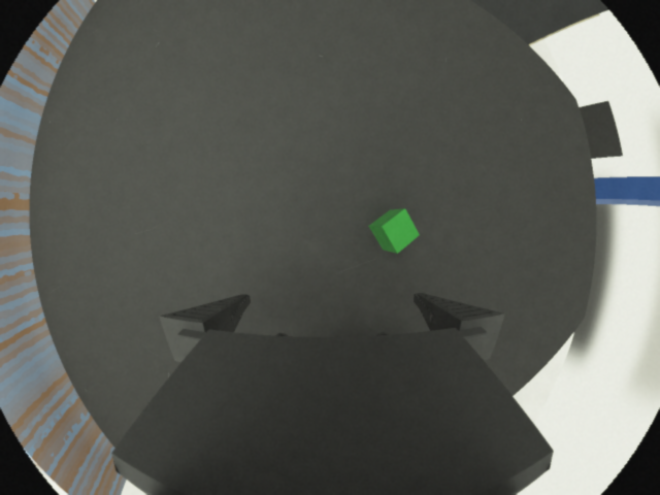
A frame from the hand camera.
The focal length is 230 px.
I want to touch the cube. How should I move, in my own frame? [centimetres] Use a full sentence.
=> From the current fingertip position, the cube is reached by moving 5.1 centimetres right, 3.3 centimetres up and 5.9 centimetres forward.
How far ahead of the fingertips, along the approach axis, is pixel column 352, row 73? [centimetres] Use a full sentence.
=> Pixel column 352, row 73 lies ahead of the gripper tips, along the gripper axis, by 9.6 centimetres.
How far does pixel column 292, row 117 lie from the point of view of this shot? [centimetres] Tell me briefly.
=> The depth of pixel column 292, row 117 is 17.8 centimetres.
For alignment with pixel column 292, row 117, is a rightward move of the end effector required? (yes/no)
=> no
The gripper must shift which way to line up with pixel column 352, row 73, left or right? Use a full sentence.
=> To bring the tool in line with pixel column 352, row 73, nudge it right.
Pixel column 377, row 133 left of the gripper? (yes/no)
=> no
What's the range from the camera to pixel column 377, row 133? [centimetres] Tell me briefly.
=> The depth of pixel column 377, row 133 is 19.8 centimetres.
